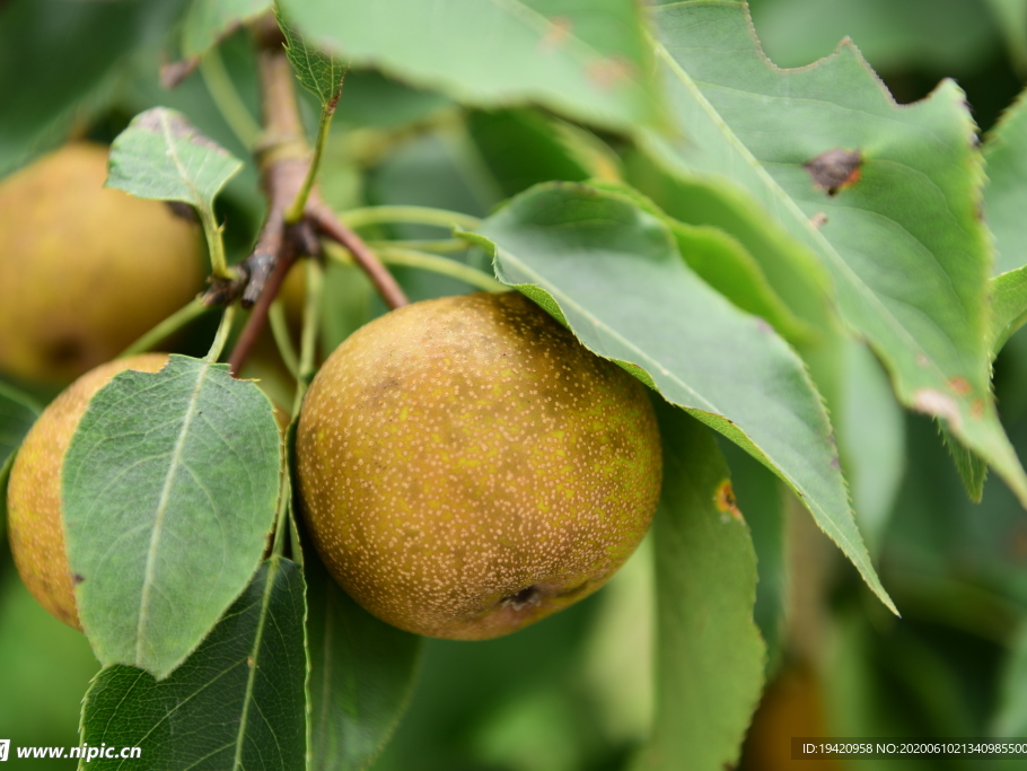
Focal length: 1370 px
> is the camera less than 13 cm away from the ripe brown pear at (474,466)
nope
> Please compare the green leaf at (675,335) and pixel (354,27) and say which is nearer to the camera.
pixel (354,27)
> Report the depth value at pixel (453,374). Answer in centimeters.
23.3 cm
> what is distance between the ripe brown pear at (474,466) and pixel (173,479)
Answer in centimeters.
5.0 cm
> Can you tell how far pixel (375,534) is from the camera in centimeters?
23.2 cm
